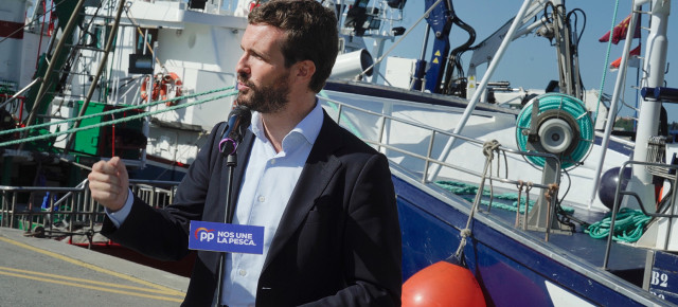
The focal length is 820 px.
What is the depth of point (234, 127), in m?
2.360
